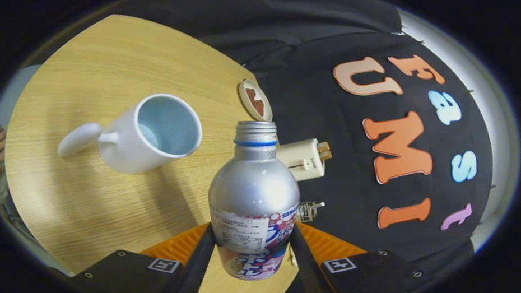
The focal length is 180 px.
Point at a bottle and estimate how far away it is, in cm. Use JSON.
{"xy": [254, 200], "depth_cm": 10.6}
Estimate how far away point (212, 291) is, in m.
0.212
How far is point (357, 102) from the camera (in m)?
0.715
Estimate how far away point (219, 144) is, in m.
0.398
